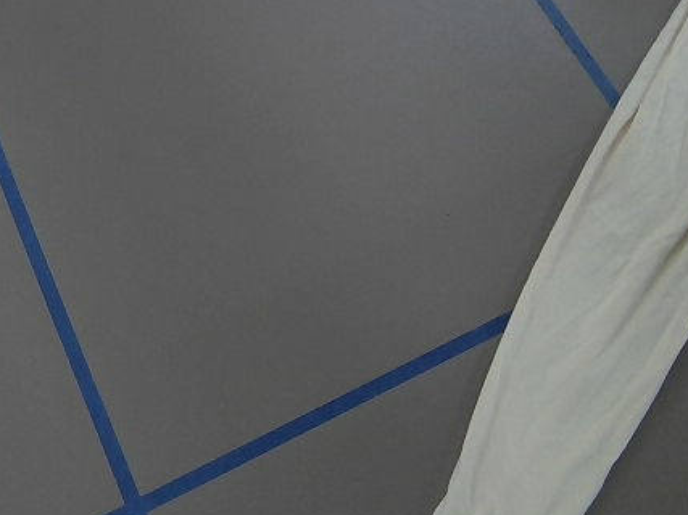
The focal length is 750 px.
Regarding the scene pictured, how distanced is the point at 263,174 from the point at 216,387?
14.7 centimetres

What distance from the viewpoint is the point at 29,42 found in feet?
1.77

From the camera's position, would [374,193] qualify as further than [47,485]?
Yes

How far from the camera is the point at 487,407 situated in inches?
18.31

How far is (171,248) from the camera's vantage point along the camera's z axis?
0.50 meters

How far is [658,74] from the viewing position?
0.53 m

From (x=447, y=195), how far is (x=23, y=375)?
301mm

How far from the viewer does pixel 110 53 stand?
539mm

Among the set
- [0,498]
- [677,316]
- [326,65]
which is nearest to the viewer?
[0,498]

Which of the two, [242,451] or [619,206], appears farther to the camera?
[619,206]

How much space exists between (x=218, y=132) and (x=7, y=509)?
0.913 feet

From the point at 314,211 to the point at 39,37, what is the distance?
0.814 ft

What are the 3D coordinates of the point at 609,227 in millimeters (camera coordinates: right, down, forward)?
(173, -20, 503)

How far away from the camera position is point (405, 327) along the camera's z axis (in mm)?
483

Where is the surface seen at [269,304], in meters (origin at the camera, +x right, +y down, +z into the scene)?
(-0.048, 0.031, 0.486)

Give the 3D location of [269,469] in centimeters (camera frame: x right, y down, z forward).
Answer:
(-4.5, 12.9, 45.7)

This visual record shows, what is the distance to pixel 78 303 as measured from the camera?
484mm

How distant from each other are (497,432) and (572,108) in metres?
0.23

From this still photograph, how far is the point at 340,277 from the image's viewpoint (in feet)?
1.61

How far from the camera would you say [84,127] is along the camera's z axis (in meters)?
0.52

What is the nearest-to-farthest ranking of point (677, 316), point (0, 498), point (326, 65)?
point (0, 498) → point (677, 316) → point (326, 65)

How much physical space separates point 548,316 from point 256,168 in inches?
8.48
